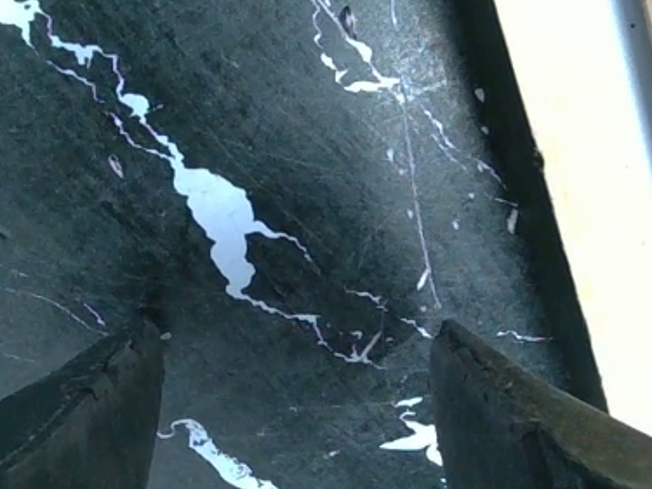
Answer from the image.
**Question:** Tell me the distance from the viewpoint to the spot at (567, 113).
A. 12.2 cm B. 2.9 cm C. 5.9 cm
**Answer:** A

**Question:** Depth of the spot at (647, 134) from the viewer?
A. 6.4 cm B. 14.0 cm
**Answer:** B

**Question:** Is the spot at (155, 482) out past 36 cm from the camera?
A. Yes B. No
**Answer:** B

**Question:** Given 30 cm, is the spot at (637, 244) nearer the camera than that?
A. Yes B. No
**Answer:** A

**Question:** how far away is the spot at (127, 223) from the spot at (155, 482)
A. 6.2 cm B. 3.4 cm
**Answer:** A

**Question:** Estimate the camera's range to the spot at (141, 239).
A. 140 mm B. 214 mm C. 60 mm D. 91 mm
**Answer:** A

